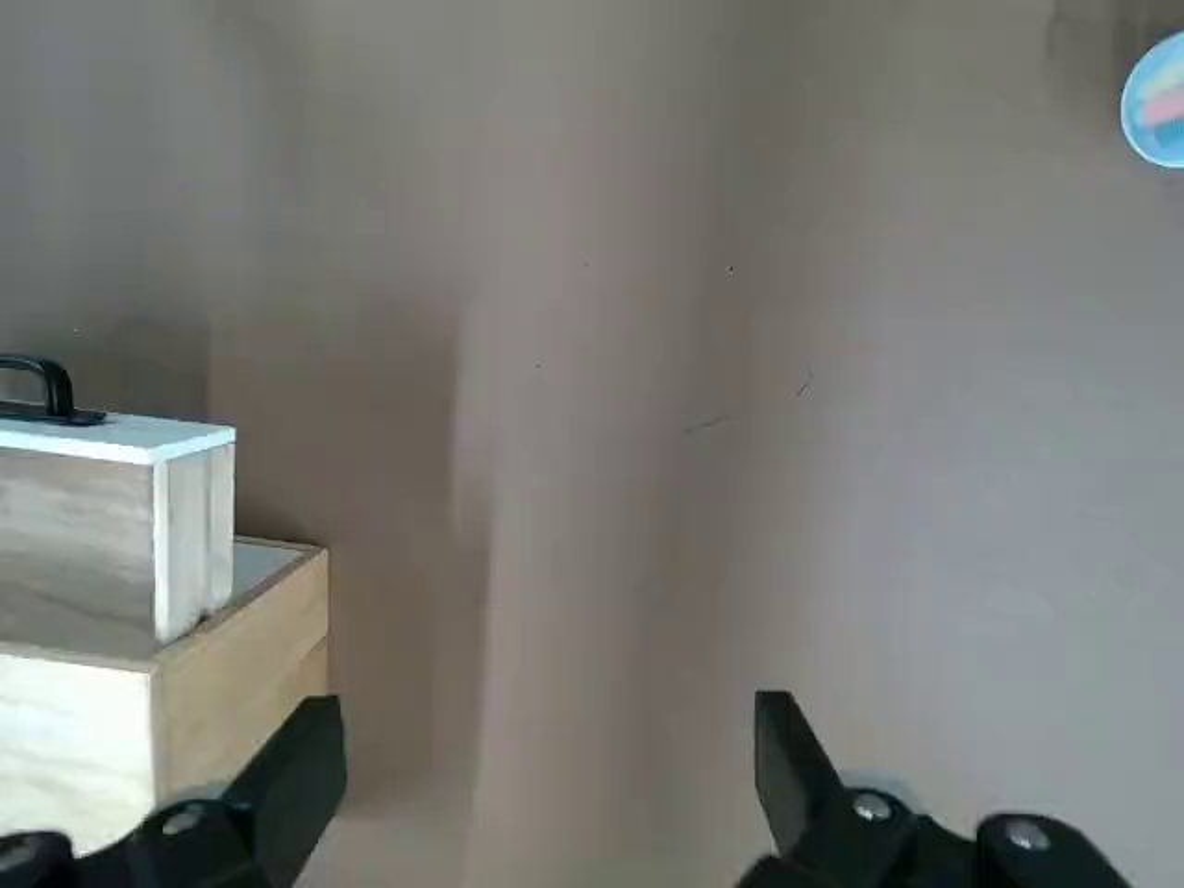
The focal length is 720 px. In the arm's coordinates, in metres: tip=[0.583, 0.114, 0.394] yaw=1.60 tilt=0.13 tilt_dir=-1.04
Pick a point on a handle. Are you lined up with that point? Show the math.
Handle: pixel (60, 411)
Going straight down, the gripper lands at: (641, 429)
Gap right in the picture: about -0.330 m
Gap up in the picture: about 0.033 m
Picture right, in the arm's axes = (cos(yaw), sin(yaw)) = (cos(1.60), sin(1.60)) = (-0.029, 1.000)
Picture up, in the arm's axes = (-sin(yaw), cos(yaw)) = (-1.000, -0.029)
Move = gap right * picture right + gap up * picture up = -0.330 * (-0.029, 1.000) + 0.033 * (-1.000, -0.029) = (-0.023, -0.331) m
New position = tip + move = (0.583, 0.114) + (-0.023, -0.331) = (0.560, -0.217) m
Distance to move = sqrt((-0.023)^2 + (-0.331)^2) = 0.332 m
Lined up (within 0.02 m)? 0.332 >= 0.02, so no
